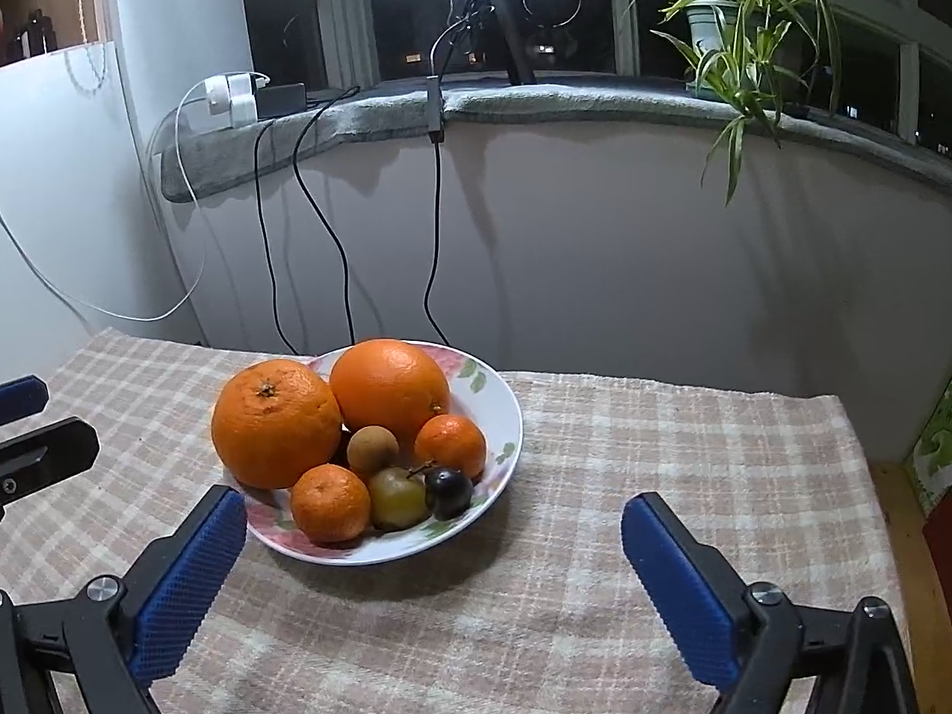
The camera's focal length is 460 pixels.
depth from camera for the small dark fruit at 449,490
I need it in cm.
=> Roughly 21.1 centimetres from the viewpoint.
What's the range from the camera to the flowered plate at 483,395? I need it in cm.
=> 29.0 centimetres or so.
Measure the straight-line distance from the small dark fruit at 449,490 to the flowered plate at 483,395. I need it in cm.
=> Best guess: 9.2 centimetres.
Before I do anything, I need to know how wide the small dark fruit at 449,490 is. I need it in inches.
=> Around 0.9 inches across.
